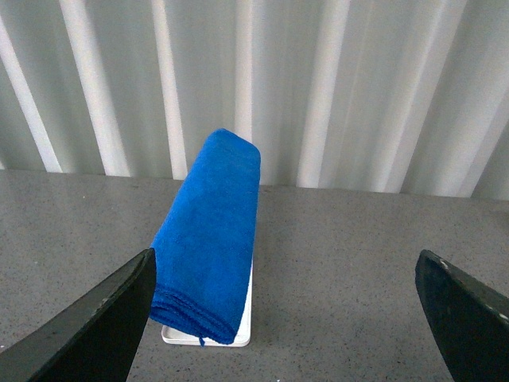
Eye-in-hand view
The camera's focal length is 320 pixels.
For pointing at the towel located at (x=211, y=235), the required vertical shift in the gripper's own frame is down.
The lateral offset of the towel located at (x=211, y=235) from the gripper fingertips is 5.0 cm left.
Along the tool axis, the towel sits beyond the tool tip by 17.1 cm.
